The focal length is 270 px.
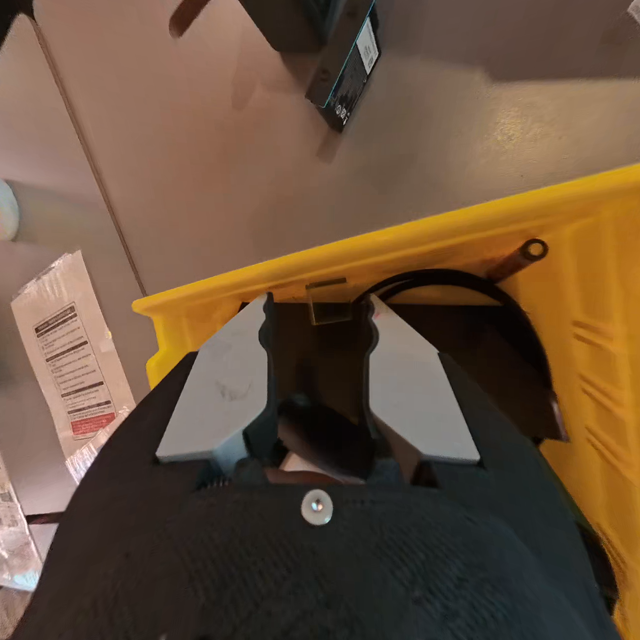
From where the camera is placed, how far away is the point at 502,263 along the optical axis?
0.142 metres

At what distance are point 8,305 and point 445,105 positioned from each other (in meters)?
0.622

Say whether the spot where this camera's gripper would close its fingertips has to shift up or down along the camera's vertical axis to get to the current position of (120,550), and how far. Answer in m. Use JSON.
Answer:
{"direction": "down", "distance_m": 0.054}

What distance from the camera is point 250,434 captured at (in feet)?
0.224

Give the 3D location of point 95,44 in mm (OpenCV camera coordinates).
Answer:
(-221, -271, 264)

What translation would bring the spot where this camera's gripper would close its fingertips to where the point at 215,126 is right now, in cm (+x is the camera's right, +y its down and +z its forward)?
(-8.8, -14.9, 7.5)

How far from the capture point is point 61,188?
320mm

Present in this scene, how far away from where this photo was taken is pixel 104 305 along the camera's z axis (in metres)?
0.323

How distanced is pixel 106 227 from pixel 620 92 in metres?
0.422

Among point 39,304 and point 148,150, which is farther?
point 39,304

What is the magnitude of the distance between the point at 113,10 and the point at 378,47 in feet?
0.890

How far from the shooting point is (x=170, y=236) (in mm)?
266

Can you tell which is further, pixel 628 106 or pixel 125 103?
pixel 125 103

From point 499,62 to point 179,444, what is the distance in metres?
0.236

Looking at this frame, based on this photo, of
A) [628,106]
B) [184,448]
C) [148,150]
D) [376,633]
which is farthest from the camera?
[148,150]

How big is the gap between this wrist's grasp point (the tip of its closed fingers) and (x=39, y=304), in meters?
0.456

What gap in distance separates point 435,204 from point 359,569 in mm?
187

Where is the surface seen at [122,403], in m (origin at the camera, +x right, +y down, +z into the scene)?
(-0.251, 0.106, 0.341)

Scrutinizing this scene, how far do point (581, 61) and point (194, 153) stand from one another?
26.6cm

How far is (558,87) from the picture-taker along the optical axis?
143mm

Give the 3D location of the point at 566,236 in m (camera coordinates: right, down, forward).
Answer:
(0.098, -0.033, 0.107)

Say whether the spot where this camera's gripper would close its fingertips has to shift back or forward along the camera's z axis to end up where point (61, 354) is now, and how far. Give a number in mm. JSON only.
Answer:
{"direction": "forward", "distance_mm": 223}

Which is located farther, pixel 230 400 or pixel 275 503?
pixel 230 400

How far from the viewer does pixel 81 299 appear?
13.28 inches

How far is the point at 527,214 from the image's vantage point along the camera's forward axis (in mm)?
81

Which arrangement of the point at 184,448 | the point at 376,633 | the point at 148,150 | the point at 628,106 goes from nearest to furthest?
the point at 376,633
the point at 184,448
the point at 628,106
the point at 148,150

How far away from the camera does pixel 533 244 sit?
0.121 m
